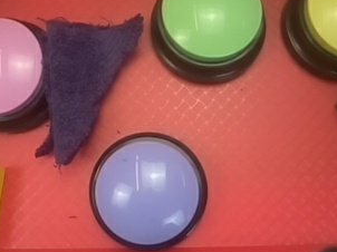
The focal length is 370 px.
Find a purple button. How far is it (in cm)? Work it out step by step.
Location: (150, 191)
Edge pixels: (90, 191), (205, 191)
Size in pixels = 205 - 90 = 115 px
Real size ~ 7.9 cm
Distance = focal length * real size / size in pixels = 370 * 7.9 / 115 = 25.4 cm
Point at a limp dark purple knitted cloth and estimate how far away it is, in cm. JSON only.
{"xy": [79, 78], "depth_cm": 25.4}
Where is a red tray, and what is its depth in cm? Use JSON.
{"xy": [300, 182], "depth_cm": 28.6}
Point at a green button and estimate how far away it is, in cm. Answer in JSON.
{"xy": [210, 19], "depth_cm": 25.1}
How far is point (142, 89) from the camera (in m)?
0.29
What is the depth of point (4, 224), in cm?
28.1
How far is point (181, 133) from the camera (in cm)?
28.6
